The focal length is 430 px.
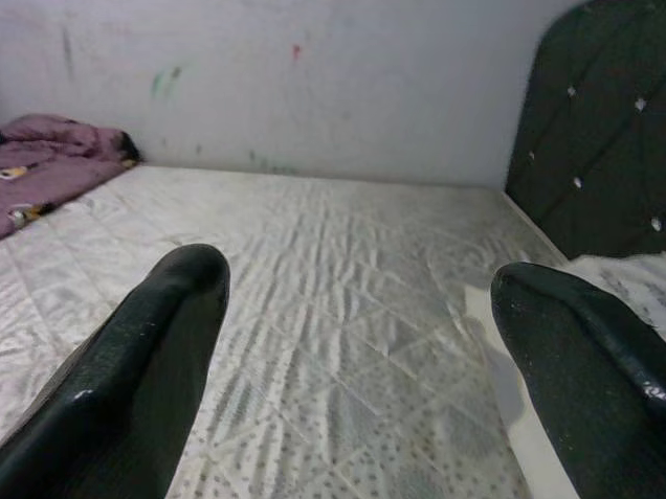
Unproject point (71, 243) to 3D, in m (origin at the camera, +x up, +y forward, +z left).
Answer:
(0.014, 0.910, 0.560)

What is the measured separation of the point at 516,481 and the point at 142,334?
1.728 feet

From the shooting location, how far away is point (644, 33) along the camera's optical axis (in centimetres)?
75.9

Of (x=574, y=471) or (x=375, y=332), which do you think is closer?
(x=574, y=471)

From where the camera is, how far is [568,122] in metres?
0.98

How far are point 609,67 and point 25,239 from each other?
4.181 feet

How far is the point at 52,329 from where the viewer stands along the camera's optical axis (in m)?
0.66

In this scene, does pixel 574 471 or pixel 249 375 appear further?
pixel 249 375

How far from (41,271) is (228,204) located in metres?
0.46

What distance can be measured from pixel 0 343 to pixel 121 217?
47.1cm

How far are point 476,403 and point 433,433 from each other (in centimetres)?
8.7

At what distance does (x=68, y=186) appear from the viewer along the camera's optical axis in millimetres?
1138

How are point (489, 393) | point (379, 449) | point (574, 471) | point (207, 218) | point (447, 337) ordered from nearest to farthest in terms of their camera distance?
point (574, 471) → point (379, 449) → point (489, 393) → point (447, 337) → point (207, 218)

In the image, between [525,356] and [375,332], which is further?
[375,332]

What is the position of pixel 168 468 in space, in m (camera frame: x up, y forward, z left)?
(-0.039, 0.075, 0.029)

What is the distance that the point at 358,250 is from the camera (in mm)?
940

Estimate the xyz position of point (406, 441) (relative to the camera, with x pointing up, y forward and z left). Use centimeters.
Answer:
(-23.0, 50.5, -8.8)

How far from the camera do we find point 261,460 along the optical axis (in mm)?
472

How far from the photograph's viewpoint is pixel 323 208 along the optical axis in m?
1.15

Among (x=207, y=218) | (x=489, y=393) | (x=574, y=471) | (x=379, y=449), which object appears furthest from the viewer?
(x=207, y=218)

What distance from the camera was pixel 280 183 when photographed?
1321mm

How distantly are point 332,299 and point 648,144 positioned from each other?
0.61m

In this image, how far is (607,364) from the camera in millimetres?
64
